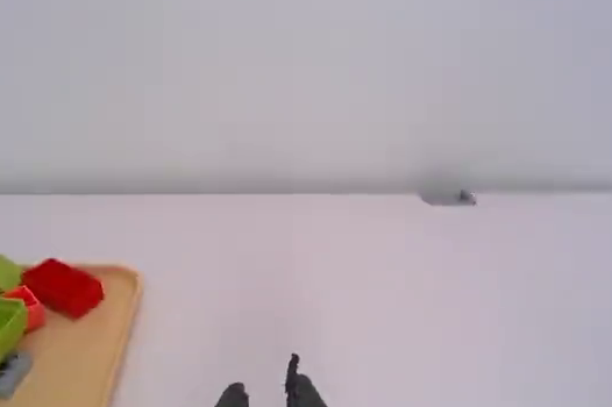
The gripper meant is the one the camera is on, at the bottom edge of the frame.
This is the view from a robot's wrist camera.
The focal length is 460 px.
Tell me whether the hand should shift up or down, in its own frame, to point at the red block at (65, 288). down
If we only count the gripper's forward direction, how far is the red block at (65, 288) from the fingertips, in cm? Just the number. 24.7
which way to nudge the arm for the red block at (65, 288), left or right left
